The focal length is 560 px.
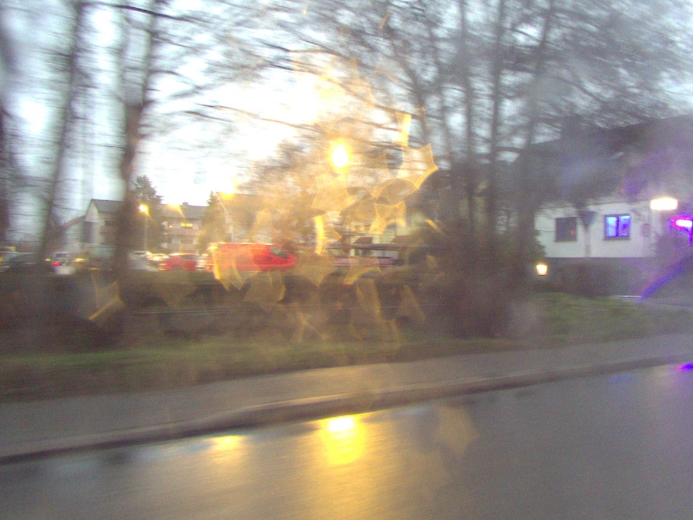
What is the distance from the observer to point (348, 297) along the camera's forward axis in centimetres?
1521

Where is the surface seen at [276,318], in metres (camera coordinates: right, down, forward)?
(-1.72, 1.38, 13.79)

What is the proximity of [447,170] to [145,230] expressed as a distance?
7.73 meters

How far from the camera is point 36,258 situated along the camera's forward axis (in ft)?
26.4

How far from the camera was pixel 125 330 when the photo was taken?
8.61 m

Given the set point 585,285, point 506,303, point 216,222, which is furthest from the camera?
point 216,222

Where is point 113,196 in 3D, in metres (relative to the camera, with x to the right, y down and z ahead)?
(-3.79, -1.00, 9.14)

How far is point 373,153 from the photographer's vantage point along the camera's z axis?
16.9 metres

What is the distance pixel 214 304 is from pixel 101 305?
16.0 feet

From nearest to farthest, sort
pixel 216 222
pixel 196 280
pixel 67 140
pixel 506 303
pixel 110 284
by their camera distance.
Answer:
pixel 67 140 < pixel 110 284 < pixel 196 280 < pixel 506 303 < pixel 216 222

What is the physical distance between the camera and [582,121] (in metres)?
8.35

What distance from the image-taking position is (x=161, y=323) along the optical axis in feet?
41.3

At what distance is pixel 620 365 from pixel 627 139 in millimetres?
3693

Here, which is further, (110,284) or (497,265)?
(497,265)

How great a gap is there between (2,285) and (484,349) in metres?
7.22

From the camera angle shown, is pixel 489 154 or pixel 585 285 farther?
pixel 585 285

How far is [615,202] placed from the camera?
2997 centimetres

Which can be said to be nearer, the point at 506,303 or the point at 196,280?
the point at 196,280

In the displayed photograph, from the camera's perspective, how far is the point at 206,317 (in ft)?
42.8

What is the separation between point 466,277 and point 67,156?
10.0 meters

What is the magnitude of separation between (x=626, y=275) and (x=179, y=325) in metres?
24.9

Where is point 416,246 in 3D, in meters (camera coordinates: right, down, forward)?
(5.29, -0.99, 42.42)

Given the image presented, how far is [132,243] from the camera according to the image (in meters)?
8.86
